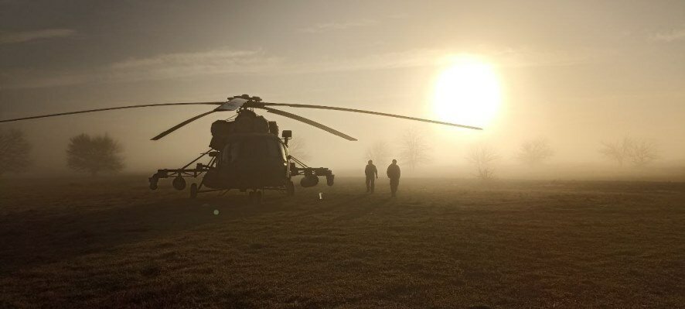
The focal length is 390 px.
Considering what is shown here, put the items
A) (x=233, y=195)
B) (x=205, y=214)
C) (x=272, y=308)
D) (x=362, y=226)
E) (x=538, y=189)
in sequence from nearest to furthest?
(x=272, y=308), (x=362, y=226), (x=205, y=214), (x=233, y=195), (x=538, y=189)

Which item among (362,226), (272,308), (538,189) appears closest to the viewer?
(272,308)

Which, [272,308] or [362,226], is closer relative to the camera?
[272,308]

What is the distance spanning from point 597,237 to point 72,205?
22728 mm

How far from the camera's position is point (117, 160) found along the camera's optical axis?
253 feet

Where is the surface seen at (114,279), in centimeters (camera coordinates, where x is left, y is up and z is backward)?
(403, -220, -684)

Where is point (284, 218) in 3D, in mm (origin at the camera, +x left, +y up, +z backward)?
(2114, -2327, -14188)

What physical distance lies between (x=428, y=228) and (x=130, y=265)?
808cm

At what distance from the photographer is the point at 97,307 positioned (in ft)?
18.1

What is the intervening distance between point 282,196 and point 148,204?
22.6ft

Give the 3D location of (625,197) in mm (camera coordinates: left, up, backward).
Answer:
(-15179, -2326, -20766)

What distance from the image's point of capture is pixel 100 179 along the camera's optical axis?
65625 millimetres

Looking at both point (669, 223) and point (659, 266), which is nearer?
point (659, 266)

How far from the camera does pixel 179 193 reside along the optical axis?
2594 cm

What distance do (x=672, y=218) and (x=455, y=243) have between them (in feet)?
31.8

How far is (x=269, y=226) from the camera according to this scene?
1230 cm

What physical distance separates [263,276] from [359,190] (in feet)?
68.8

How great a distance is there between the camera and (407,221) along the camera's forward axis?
43.6 ft

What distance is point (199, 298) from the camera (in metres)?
5.82

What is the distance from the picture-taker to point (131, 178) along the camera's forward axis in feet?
209

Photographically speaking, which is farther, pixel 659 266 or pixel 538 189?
pixel 538 189

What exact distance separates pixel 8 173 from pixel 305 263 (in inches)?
3432

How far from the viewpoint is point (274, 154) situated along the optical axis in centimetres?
1569
